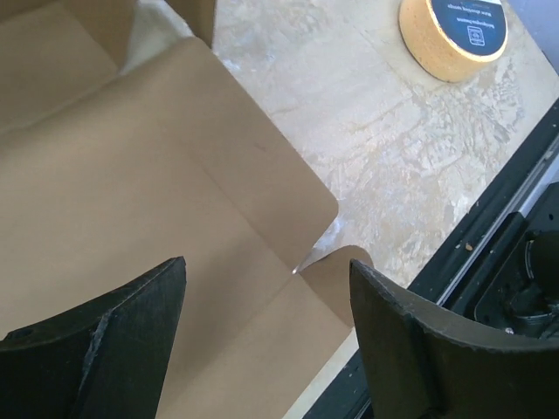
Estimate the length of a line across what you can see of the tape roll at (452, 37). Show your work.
Real size: about 9.6 cm
Edges: (404, 41), (506, 41)
Apparent size = 506 - 404 = 102 px
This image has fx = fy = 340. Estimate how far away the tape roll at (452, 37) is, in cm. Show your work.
Distance = focal length * real size / apparent size = 340 * 9.6 / 102 = 32.0 cm
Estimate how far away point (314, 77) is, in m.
0.284
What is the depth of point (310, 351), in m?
0.235
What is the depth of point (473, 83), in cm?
35.6
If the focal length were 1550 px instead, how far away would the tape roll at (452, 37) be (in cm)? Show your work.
Distance = focal length * real size / apparent size = 1550 * 9.6 / 102 = 145.9 cm
